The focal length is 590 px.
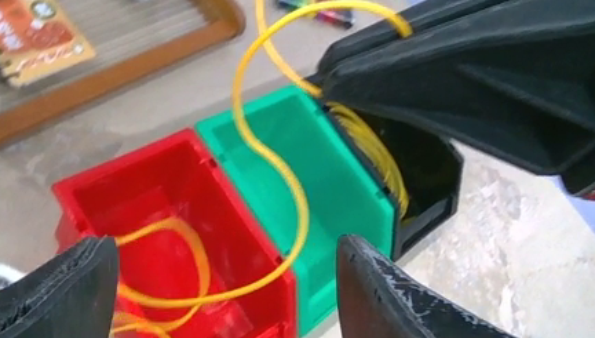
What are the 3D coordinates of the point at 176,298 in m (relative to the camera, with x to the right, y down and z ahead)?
(-0.096, 0.102, 0.464)

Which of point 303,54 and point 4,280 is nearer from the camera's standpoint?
point 4,280

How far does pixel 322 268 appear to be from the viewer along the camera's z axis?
1.786ft

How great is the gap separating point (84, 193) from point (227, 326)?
0.521ft

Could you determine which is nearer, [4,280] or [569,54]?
[569,54]

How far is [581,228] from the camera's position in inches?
29.99

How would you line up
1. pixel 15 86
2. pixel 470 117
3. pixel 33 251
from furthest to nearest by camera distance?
pixel 15 86 → pixel 33 251 → pixel 470 117

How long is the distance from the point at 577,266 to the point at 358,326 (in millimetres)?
684

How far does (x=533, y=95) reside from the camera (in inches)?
6.73

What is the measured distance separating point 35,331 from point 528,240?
688mm

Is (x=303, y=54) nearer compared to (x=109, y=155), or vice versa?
(x=109, y=155)

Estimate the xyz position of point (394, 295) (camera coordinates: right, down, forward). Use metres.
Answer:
(0.016, 0.022, 0.103)

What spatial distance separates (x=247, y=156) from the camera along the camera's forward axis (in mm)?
563

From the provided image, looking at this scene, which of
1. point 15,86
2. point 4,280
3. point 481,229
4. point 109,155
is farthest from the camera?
point 481,229

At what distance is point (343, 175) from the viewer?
52.4 cm

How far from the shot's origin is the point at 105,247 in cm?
13.2

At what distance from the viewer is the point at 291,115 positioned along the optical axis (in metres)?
0.539

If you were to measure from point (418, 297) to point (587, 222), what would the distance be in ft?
2.538

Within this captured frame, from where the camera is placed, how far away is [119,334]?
0.413 meters

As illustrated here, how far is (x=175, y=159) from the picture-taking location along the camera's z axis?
18.09 inches

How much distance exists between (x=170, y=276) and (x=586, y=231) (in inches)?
21.48

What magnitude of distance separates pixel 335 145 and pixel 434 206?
5.38 inches

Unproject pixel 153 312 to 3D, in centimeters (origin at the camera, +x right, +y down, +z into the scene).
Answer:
(-11.0, 10.9, 44.8)
